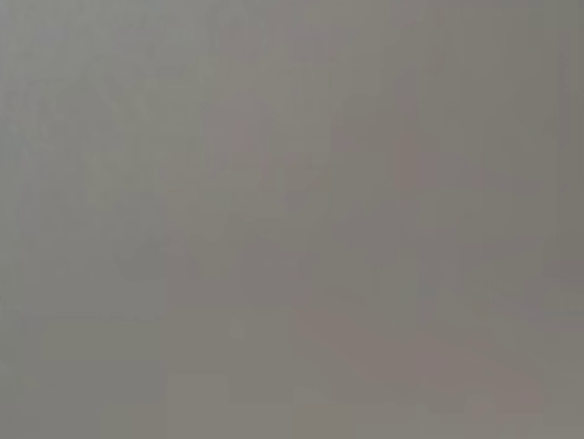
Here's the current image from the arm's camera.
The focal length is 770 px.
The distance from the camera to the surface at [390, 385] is 0.351 m.
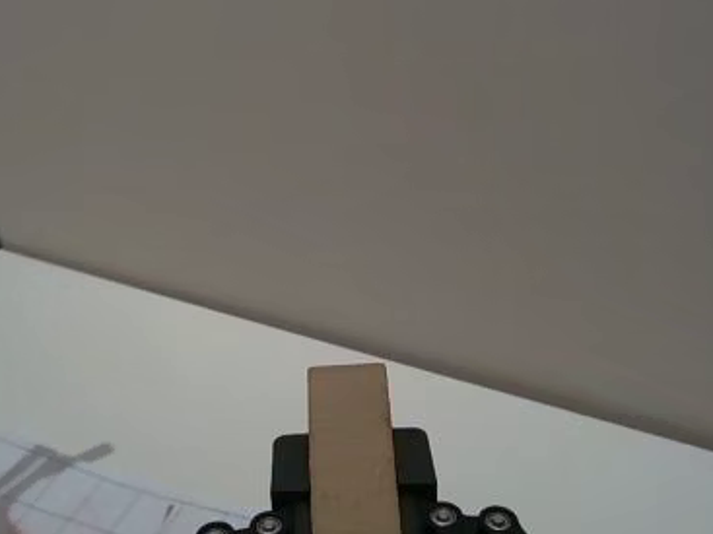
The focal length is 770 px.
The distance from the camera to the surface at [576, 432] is 0.395 m.
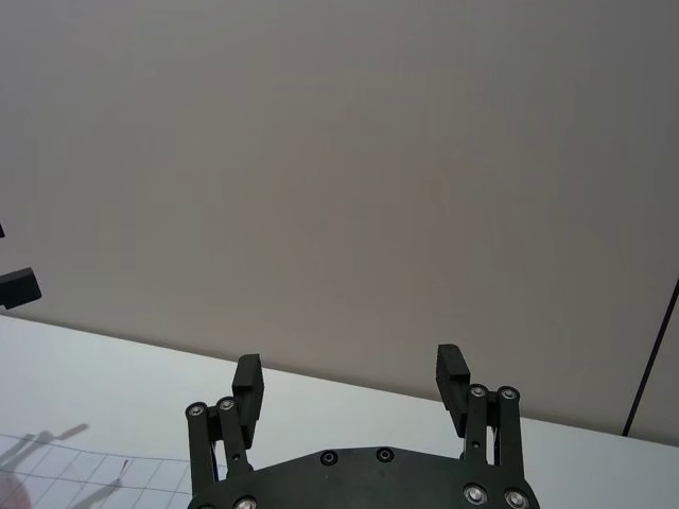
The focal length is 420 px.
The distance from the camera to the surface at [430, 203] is 0.373 m.
